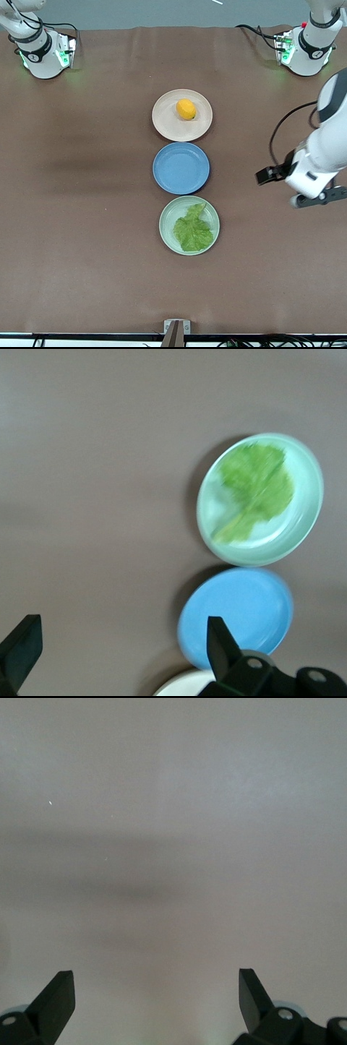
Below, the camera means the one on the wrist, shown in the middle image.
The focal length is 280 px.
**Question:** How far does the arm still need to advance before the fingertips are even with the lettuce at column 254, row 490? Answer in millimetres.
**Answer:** ~270 mm

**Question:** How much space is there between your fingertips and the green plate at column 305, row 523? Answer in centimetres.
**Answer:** ~39.5 cm

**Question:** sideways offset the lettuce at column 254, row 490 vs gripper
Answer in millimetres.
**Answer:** 181 mm to the right

